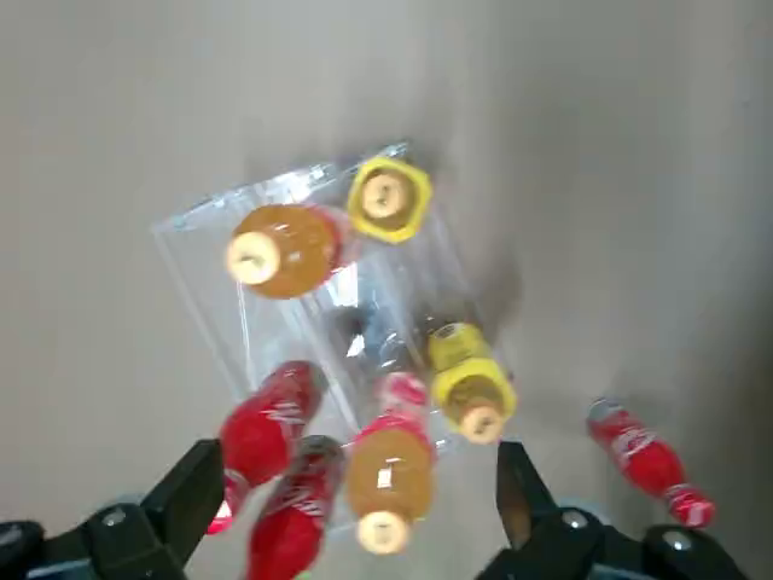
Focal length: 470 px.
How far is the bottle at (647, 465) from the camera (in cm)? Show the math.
Actual size: about 5.0 cm
Edge pixels: (632, 481), (668, 445)
Apparent size = sqrt((668 - 632)^2 + (481 - 445)^2) = 51 px
Distance from the camera = focal length * actual size / apparent size = 470 * 5.0 / 51 = 46.1 cm
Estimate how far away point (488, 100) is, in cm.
51.5
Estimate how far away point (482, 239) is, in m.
0.54
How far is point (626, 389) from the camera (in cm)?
55.5
